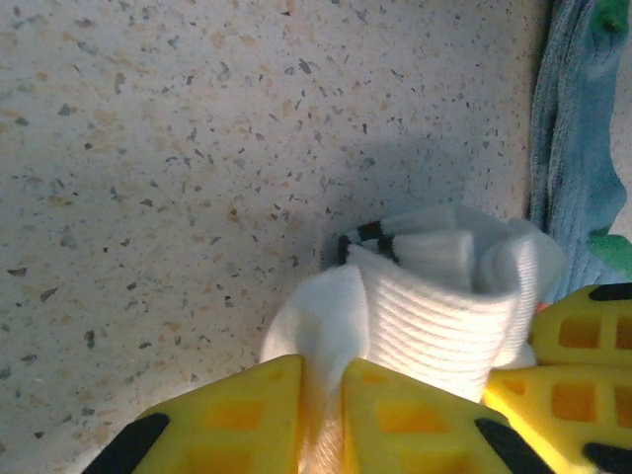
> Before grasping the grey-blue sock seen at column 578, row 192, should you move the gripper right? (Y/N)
Y
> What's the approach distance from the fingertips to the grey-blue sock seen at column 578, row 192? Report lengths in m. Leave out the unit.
0.118
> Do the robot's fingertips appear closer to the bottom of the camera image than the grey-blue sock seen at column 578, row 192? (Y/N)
Y
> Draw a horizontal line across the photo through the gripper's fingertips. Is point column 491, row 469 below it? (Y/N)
Y
